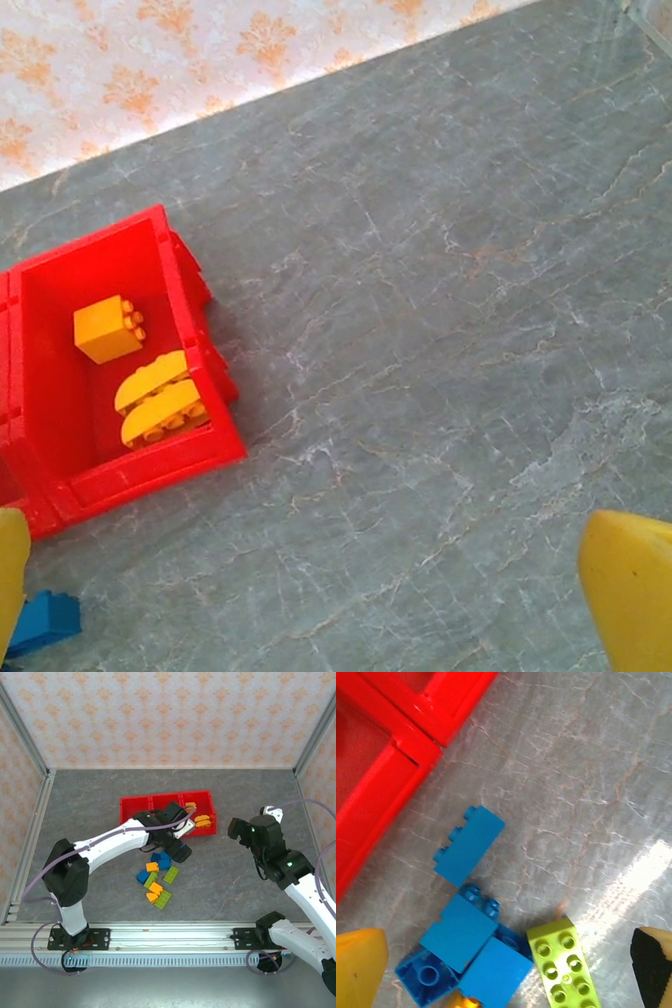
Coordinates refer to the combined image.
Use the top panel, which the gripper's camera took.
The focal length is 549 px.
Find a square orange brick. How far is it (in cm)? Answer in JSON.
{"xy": [109, 329], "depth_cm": 39.7}
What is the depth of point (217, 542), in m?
0.337
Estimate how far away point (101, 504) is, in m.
0.331
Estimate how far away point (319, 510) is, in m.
0.331
